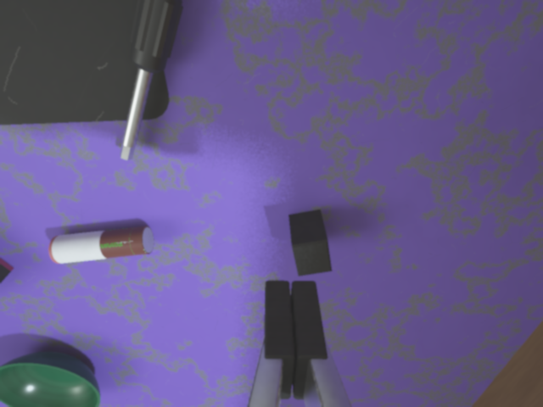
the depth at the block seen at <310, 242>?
Somewhere near 218 mm.
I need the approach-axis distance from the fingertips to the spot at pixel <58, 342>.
113 mm forward.
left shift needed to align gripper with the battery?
Yes.
